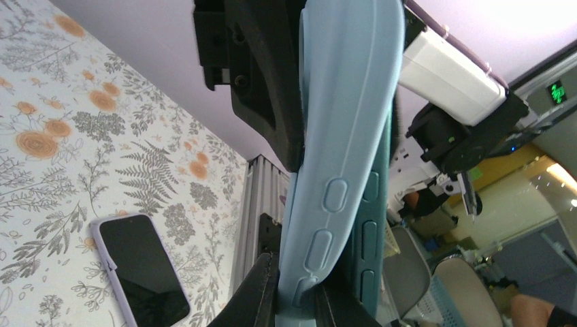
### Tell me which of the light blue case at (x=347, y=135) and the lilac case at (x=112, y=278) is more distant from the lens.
the lilac case

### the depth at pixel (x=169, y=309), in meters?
~0.352 m

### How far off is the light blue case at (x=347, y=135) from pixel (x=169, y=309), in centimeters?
~38.4 cm

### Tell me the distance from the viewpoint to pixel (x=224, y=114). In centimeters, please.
~73.1 cm

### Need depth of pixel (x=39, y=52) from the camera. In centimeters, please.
~43.9 cm

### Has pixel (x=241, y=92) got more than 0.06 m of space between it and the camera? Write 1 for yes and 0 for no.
1

